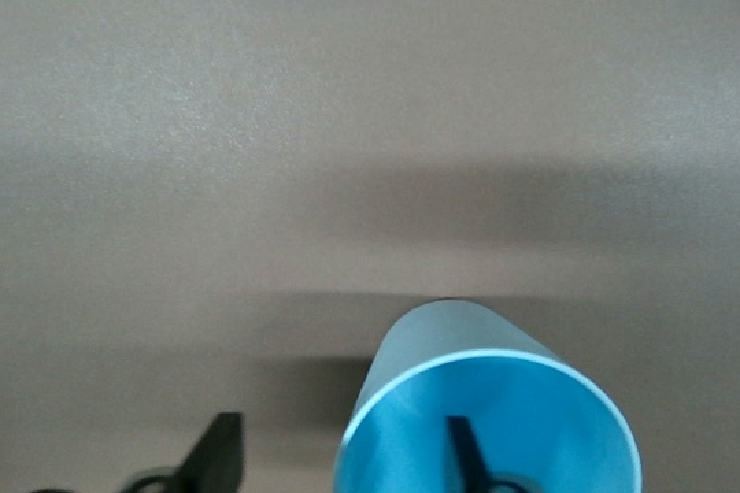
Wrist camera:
Say the move that gets the fingers lined up with the paler blue cup. (in centimeters) Leave out the unit. Positive means right and up.
Answer: 2.9, 4.1
What depth would a depth sensor at the camera report for the paler blue cup (centimeters)? Leave out the unit.
Answer: 13.0
